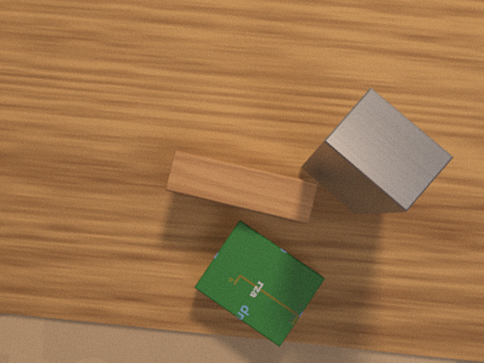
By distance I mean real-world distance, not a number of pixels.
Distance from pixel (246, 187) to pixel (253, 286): 65 millimetres
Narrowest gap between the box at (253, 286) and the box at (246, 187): 8 millimetres
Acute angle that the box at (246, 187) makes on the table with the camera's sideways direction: 13 deg
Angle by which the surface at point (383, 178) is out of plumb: 90 deg
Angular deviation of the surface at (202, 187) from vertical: 90 deg
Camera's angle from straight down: 4 deg
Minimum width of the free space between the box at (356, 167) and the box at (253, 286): 48 millimetres
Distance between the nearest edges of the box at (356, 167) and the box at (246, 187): 5 millimetres
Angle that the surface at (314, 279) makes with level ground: 0 deg
